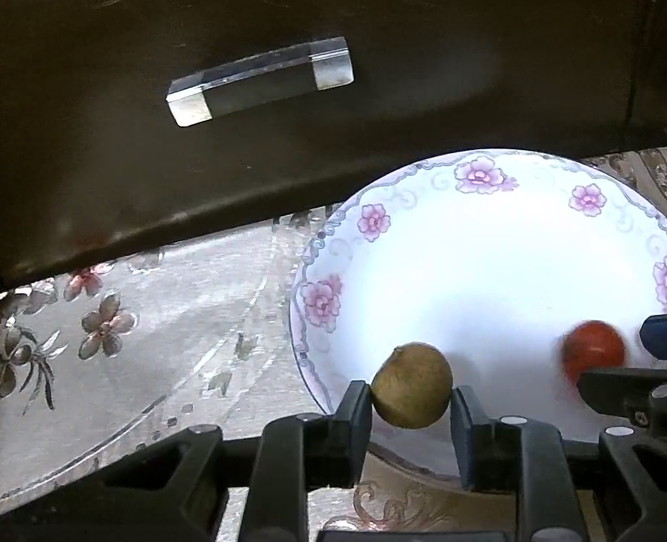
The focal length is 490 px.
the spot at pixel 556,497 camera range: 7 centimeters.
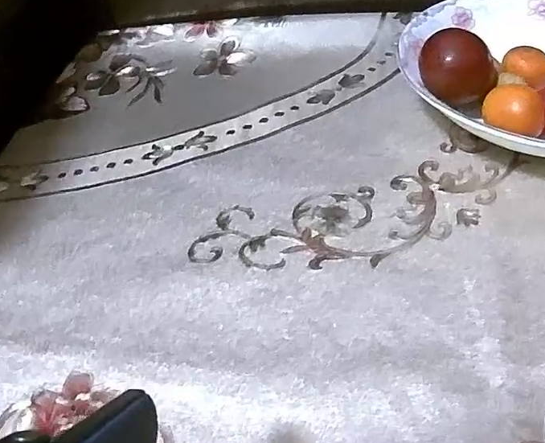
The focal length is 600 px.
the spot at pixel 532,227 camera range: 26 centimeters.
